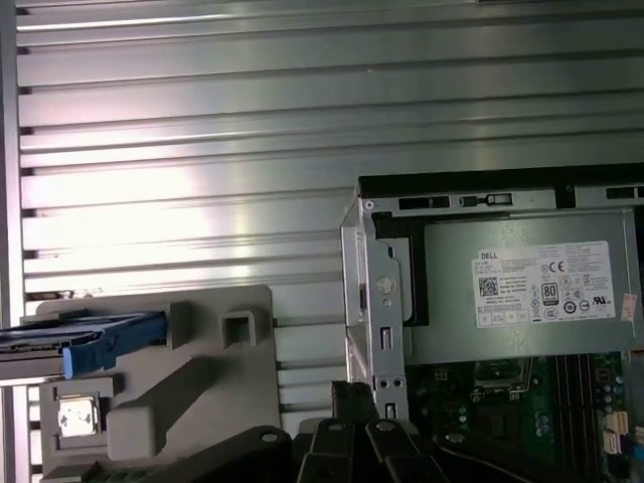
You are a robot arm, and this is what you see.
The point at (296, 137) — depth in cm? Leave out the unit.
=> 38.0
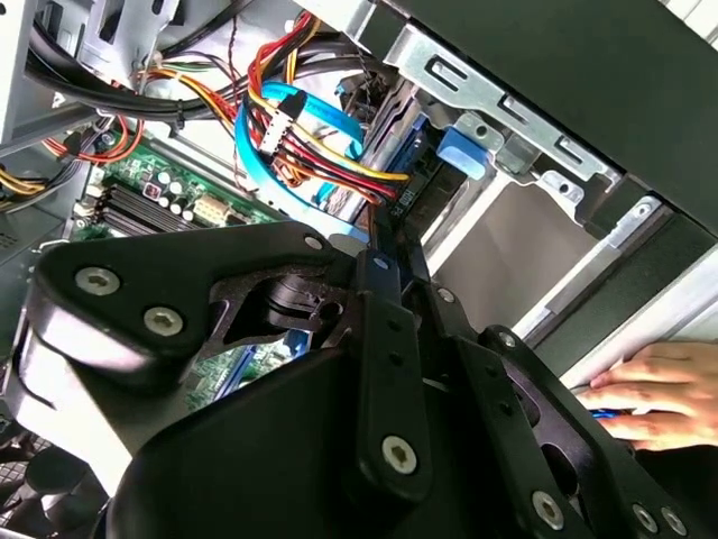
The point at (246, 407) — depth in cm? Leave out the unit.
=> 6.8
